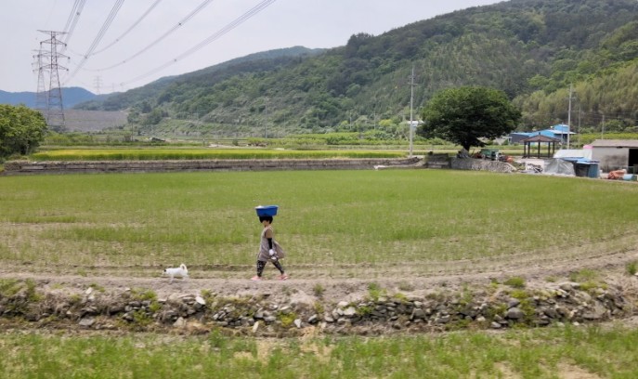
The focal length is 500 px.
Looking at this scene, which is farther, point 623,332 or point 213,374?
point 623,332

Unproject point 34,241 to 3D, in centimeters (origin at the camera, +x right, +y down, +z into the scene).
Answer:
(-867, 157, 1515)

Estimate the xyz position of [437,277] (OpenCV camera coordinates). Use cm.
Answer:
(263, 194, 1100)

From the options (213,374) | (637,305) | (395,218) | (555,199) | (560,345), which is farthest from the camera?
(555,199)

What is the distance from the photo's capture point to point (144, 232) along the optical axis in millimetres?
16234

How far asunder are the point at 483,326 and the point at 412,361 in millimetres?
2503

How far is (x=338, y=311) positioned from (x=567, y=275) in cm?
562

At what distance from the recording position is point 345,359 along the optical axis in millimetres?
7543

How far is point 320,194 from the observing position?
27500mm

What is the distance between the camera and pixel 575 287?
1021 cm

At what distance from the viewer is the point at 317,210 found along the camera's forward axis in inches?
846

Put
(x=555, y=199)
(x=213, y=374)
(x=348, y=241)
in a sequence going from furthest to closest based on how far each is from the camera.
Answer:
(x=555, y=199) > (x=348, y=241) > (x=213, y=374)

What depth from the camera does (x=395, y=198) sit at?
25484 mm

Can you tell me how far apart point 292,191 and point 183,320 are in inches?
779

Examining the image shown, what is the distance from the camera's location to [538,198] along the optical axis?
25188mm

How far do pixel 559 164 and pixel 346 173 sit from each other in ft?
61.1

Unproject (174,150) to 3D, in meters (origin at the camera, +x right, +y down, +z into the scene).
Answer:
(-17.83, -4.86, 61.12)

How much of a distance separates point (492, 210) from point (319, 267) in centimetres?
1165

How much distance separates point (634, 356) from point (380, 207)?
14674 mm

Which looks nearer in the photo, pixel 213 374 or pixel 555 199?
pixel 213 374

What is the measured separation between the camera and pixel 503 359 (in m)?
7.66

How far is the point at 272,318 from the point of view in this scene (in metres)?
9.24

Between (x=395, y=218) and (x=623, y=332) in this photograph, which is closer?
(x=623, y=332)
